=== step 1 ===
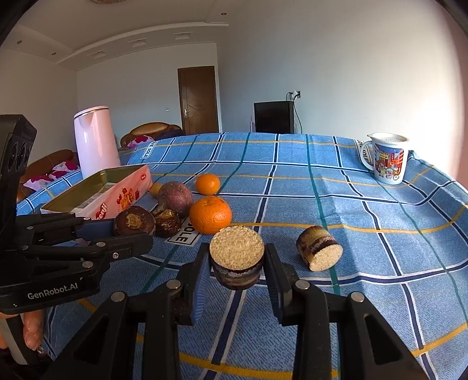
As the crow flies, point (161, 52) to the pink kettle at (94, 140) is 444 cm.
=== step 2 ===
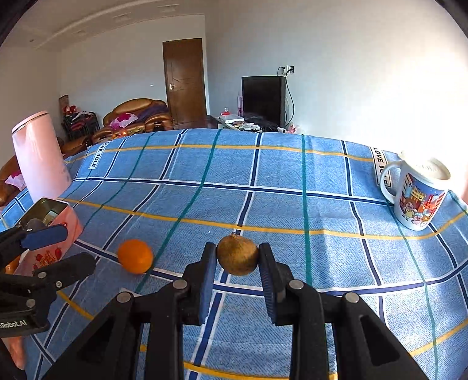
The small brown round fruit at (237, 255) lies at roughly 10 cm from the camera.
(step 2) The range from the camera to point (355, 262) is 16 cm.
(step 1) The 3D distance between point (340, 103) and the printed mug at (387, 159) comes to 115 cm.
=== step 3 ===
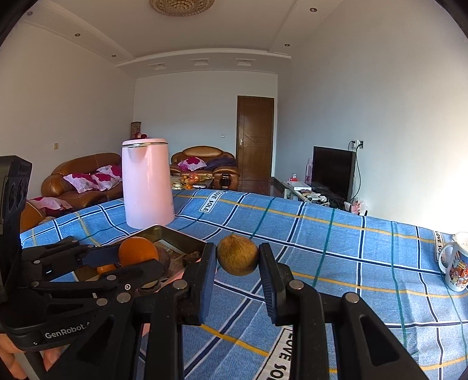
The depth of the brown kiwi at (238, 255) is 11 cm.
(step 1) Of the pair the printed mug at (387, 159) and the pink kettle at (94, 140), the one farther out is the pink kettle.
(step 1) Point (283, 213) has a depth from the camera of 23 cm.
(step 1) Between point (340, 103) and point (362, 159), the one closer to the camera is point (362, 159).
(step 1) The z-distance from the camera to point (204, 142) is 51 cm.
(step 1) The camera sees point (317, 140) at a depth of 44 cm.
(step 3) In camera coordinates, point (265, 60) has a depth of 322 cm.
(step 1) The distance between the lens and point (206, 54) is 369 cm.
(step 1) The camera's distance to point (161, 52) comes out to 330 cm.
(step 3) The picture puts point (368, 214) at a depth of 128 cm.
